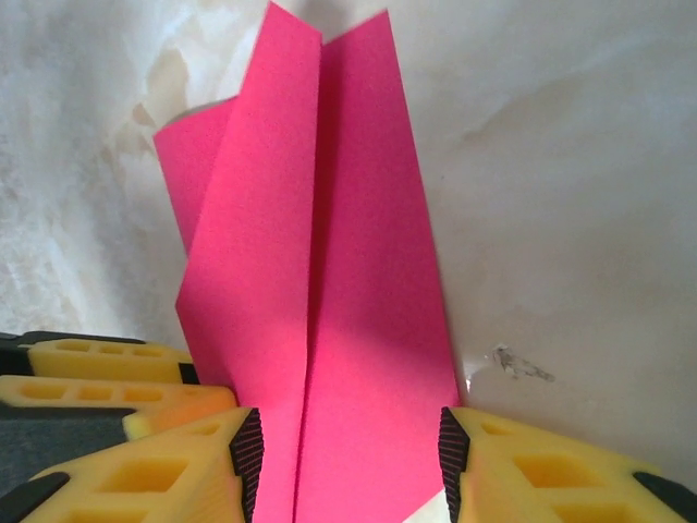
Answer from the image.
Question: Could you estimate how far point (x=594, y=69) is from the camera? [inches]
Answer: 2.5 in

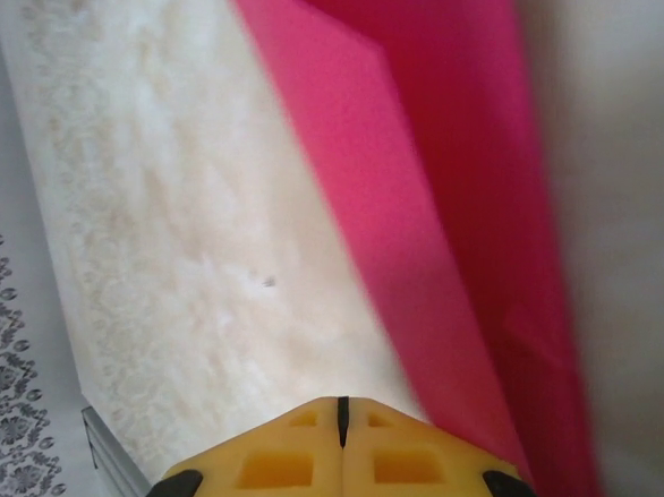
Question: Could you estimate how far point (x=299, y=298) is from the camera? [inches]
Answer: 4.9 in

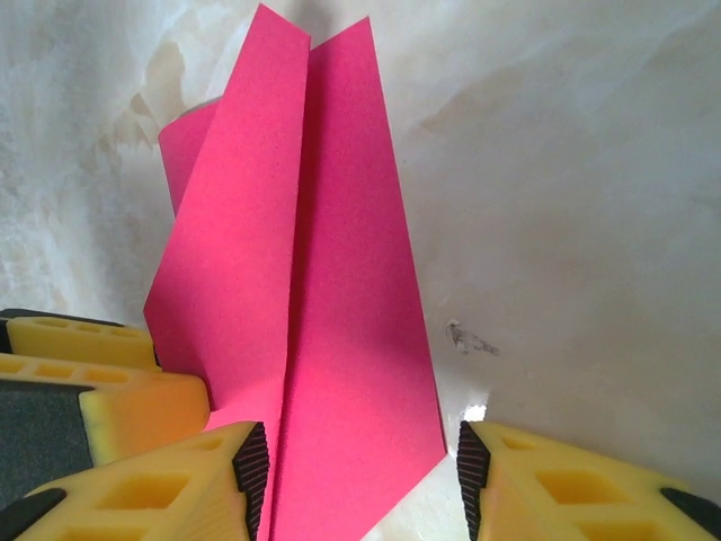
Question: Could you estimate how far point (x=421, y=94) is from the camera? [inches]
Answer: 3.5 in

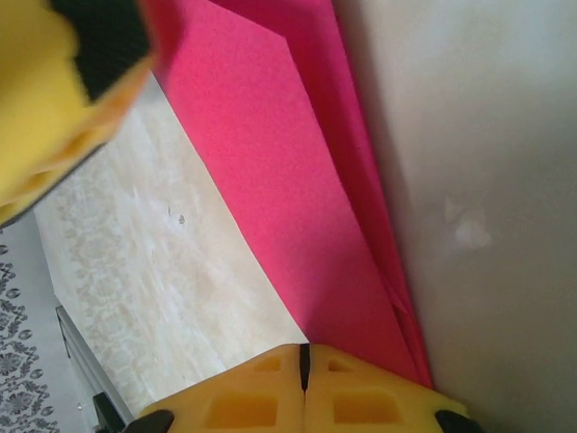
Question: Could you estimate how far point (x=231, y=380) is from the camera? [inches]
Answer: 2.9 in

